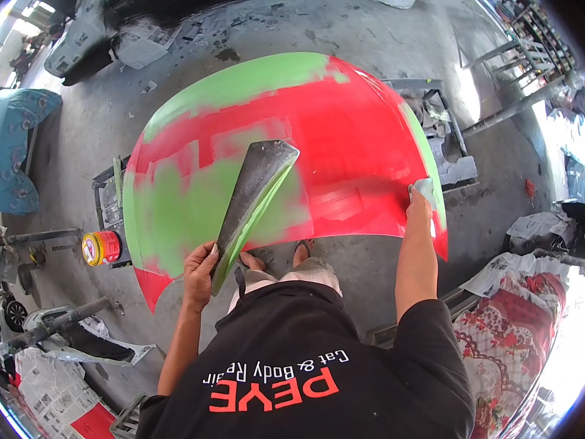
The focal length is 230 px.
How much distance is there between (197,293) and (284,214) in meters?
0.361

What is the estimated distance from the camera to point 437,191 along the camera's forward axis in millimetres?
710

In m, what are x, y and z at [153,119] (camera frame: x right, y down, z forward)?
(-0.519, -0.387, 0.674)

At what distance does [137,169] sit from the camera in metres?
0.698

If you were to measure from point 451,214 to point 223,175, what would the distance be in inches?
64.70

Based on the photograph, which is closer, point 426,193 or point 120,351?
point 426,193

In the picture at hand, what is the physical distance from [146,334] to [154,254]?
5.195ft

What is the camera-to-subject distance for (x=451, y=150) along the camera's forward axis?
4.427 ft

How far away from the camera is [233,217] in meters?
0.417

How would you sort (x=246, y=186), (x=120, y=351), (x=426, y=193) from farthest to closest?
(x=120, y=351), (x=426, y=193), (x=246, y=186)

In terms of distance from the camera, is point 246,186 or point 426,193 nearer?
point 246,186

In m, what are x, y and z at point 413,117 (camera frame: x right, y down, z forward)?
(0.459, -0.380, 0.692)

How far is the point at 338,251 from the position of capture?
1456 mm

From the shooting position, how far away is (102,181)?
83.9 centimetres

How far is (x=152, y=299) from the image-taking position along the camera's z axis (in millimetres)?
828

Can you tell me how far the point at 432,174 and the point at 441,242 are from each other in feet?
0.870

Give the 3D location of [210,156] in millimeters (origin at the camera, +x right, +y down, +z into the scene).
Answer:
(-252, -199, 653)

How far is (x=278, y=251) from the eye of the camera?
147.2 cm

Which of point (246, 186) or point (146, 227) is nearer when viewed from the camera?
point (246, 186)

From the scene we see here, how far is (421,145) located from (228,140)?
2.185 ft

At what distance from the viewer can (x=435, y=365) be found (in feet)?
0.614

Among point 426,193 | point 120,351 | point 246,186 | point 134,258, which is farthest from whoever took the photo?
point 120,351

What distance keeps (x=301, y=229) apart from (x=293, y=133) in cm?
28.9
